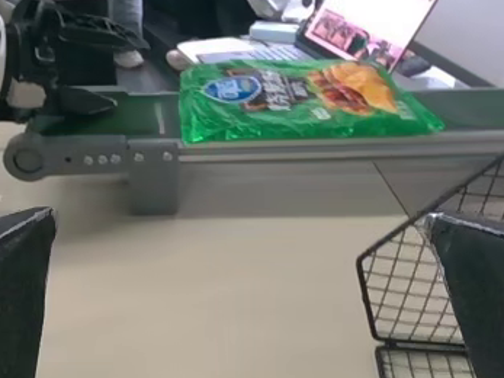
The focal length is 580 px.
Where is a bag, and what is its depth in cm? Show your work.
Position in the image: (240, 99)
Opposite edges: (180, 103), (411, 96)
Span in pixels = √((411 − 180)² + (103 − 96)²) = 231 px
Real span ≈ 23.3 cm
Distance = focal length × real span ÷ span in pixels = 580 × 23.3 ÷ 231 = 58.5 cm
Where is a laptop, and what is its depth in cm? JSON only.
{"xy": [372, 10], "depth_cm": 108.5}
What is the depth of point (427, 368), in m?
0.369
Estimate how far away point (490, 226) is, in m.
0.088
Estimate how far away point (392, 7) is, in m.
1.043
